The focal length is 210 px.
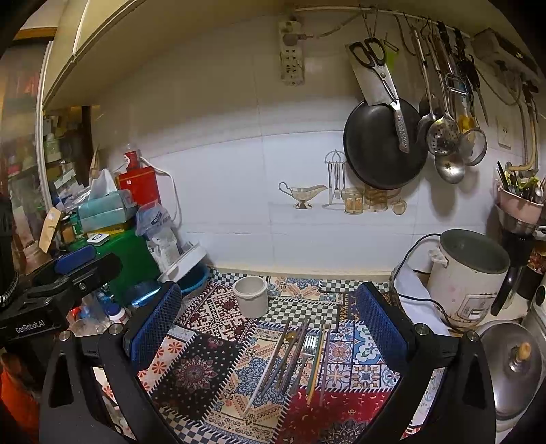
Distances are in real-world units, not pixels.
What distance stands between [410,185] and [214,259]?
69.8cm

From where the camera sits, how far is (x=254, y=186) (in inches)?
24.01

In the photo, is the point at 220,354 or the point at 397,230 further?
the point at 397,230

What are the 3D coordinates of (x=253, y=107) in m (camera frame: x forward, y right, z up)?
(0.518, -0.037, 0.327)

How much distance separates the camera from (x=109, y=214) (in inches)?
21.19

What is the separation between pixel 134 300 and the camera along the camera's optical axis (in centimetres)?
53.6

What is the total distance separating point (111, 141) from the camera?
695 millimetres

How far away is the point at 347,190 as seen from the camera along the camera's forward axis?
0.541 m

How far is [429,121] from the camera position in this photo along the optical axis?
1.098 feet

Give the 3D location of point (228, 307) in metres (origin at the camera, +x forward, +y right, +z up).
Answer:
(0.600, -0.117, -0.248)

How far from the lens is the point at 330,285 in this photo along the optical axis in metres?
0.627

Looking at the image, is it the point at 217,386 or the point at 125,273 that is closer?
the point at 217,386

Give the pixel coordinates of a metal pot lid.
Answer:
(512, 365)

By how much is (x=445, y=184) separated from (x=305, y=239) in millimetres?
476

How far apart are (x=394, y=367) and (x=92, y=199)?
79.9 cm

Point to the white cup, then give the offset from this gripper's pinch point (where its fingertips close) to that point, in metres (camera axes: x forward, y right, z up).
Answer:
(252, 296), offset (0.377, -0.038, -0.141)

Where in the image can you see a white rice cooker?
(468, 273)

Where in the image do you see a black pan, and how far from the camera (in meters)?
(386,143), 0.399 meters

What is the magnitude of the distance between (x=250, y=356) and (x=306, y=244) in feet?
1.192

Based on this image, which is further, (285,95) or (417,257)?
(417,257)

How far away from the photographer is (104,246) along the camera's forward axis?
0.486 m
